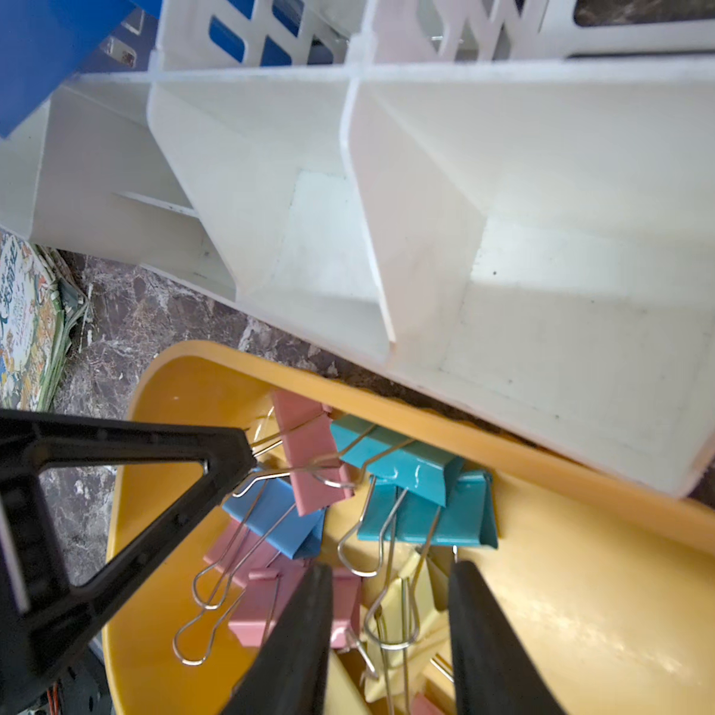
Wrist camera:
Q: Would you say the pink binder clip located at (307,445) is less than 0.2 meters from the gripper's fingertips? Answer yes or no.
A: Yes.
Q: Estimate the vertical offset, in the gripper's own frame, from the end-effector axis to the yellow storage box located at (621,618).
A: Down: 0.041 meters.
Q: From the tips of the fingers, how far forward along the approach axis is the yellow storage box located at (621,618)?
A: 0.019 meters.
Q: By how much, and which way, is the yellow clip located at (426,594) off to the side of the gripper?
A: Right: 0.015 meters.
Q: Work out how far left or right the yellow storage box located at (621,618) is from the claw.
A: Right: 0.076 meters.
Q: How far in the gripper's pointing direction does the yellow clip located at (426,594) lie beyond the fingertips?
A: 0.034 meters.
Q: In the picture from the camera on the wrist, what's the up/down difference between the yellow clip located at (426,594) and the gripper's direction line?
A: Down: 0.052 meters.
